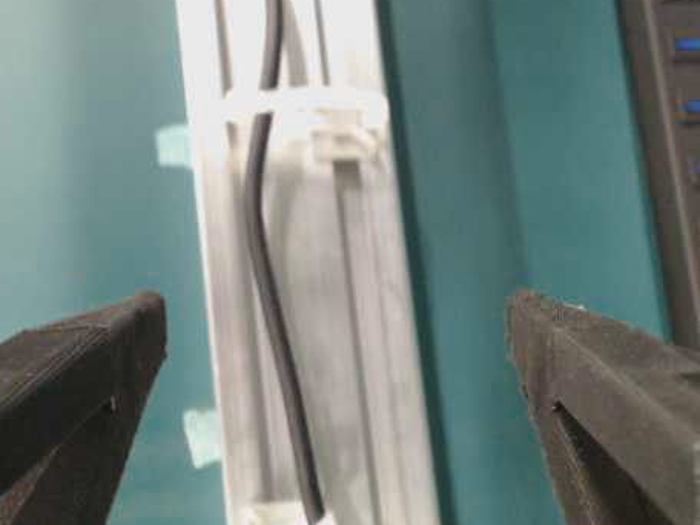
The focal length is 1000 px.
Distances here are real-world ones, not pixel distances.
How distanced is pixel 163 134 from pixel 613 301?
0.503ft

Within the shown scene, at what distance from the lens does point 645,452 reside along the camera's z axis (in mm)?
97

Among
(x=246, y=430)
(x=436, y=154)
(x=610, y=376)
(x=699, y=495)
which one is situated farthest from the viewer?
(x=436, y=154)

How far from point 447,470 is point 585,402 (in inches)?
7.70

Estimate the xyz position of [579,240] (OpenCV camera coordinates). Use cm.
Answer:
(7.4, -0.7, 32.3)

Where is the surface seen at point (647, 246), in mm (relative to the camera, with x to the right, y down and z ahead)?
(97, -5, 325)

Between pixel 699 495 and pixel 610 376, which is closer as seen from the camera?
pixel 699 495

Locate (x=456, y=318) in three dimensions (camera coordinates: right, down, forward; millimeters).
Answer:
(34, 18, 314)

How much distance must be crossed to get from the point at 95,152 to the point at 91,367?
0.206 m

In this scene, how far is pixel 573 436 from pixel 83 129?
225mm

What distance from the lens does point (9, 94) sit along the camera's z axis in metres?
0.315

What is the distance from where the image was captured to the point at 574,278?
1.051 ft

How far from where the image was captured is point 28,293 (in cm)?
30.5

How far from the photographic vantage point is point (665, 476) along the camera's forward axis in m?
0.092

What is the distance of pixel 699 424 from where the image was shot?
89mm

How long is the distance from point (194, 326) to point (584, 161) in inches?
5.39

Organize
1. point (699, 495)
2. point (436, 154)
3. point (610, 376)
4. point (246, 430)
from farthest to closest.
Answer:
point (436, 154) → point (246, 430) → point (610, 376) → point (699, 495)

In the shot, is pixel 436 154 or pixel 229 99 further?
pixel 436 154

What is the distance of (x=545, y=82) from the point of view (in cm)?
33.1

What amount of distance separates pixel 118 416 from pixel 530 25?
0.791ft

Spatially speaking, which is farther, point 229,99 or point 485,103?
point 485,103

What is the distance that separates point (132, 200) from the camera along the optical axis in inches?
12.31

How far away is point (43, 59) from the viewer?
31.8cm
